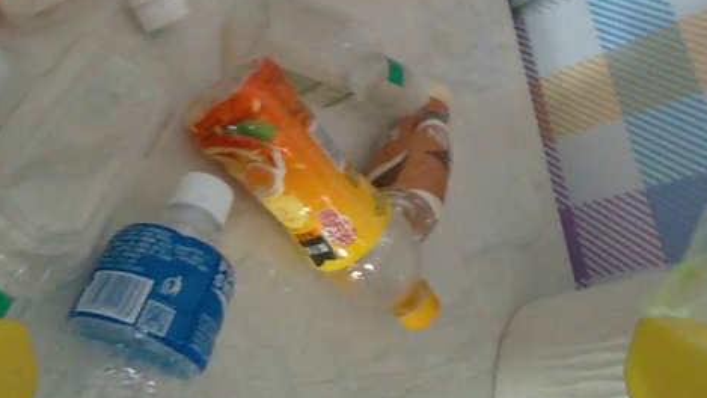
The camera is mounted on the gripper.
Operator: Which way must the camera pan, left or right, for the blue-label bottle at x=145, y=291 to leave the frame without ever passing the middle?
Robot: right
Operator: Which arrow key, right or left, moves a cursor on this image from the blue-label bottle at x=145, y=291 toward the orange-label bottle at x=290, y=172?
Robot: right
